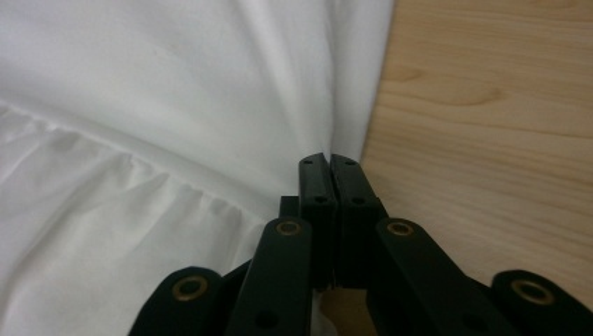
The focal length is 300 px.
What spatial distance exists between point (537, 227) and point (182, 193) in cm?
13.2

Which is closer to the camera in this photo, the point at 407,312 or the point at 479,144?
the point at 407,312

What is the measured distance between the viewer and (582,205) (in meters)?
0.10

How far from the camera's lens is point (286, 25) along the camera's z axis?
143mm

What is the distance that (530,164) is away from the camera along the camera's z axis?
0.369 feet

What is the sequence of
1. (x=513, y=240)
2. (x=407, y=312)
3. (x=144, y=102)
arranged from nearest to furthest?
1. (x=407, y=312)
2. (x=513, y=240)
3. (x=144, y=102)

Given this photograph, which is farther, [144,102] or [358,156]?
[144,102]

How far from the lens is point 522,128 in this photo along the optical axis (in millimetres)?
119

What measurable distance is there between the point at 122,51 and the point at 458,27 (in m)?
0.17

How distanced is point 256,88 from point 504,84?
10.6 cm

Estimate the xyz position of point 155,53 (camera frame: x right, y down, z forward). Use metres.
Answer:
(-0.075, -0.062, 0.163)

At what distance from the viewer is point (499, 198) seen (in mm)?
108

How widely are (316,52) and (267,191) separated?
66 millimetres

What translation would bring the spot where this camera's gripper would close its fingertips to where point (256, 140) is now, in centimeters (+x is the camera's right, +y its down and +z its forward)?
(-2.5, -2.0, 1.1)

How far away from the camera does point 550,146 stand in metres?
0.12

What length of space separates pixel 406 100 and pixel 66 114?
0.17 meters

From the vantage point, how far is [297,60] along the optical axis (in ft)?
0.44

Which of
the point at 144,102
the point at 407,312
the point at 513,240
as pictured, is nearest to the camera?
the point at 407,312

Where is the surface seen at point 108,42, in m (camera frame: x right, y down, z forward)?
(-0.106, -0.071, 0.171)

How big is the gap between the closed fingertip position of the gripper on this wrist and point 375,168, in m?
0.02

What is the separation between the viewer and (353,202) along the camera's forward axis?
0.08 metres

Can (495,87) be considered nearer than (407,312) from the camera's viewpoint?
No

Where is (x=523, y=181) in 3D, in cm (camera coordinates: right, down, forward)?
(8.4, 0.5, 11.0)

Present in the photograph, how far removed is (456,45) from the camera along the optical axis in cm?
13.8

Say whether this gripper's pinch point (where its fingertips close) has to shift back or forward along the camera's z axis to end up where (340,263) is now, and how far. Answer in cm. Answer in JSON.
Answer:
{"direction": "back", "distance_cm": 3.2}

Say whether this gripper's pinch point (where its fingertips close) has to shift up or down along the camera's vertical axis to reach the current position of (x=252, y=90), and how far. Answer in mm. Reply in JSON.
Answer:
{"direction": "up", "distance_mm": 43}

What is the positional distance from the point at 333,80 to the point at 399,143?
0.122ft
